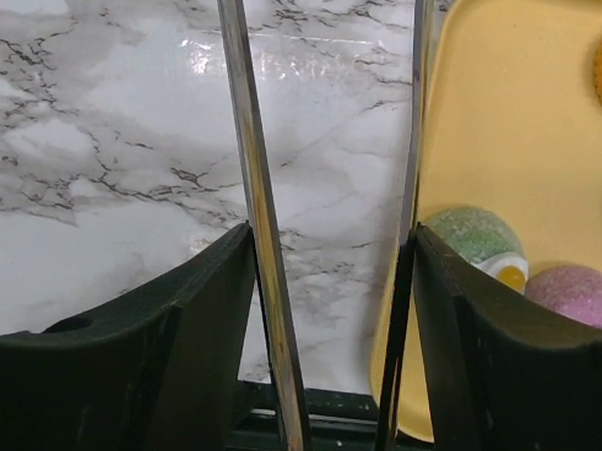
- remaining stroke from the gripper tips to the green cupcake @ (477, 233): 3.1 cm
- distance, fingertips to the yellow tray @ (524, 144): 12.0 cm
